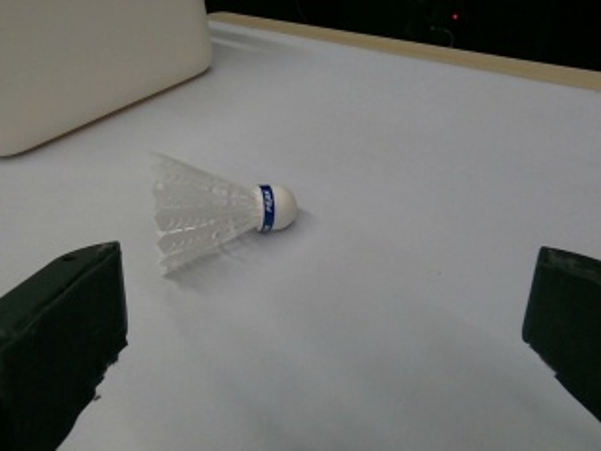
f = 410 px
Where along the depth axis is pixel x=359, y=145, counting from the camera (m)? 0.305 metres
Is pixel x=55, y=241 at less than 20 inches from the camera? Yep
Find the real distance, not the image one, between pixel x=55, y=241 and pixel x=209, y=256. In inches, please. 4.2 inches
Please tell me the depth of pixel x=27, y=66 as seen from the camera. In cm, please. 29.9 centimetres
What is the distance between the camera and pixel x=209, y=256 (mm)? 229 millimetres
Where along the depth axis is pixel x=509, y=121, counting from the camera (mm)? 312 millimetres
